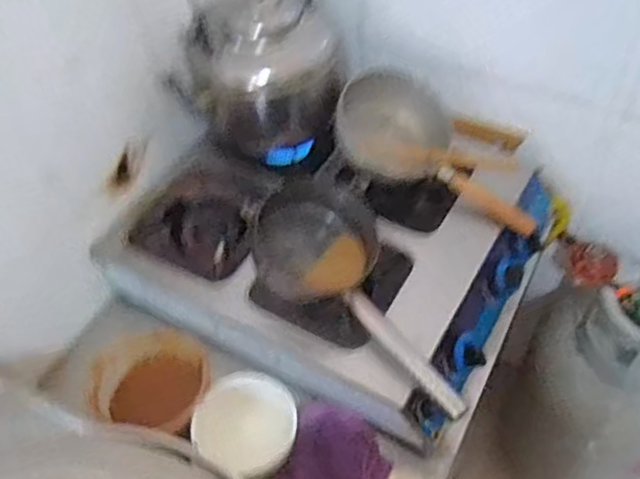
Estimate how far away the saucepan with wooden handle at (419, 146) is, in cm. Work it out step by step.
Opposite edges: (337, 141), (535, 222)
True size: about 32.3 cm
Apparent size = sqrt((535 - 337)^2 + (222 - 141)^2) = 214 px
Focal length: about 630 px
Distance = focal length * true size / apparent size = 630 * 32.3 / 214 = 95.1 cm
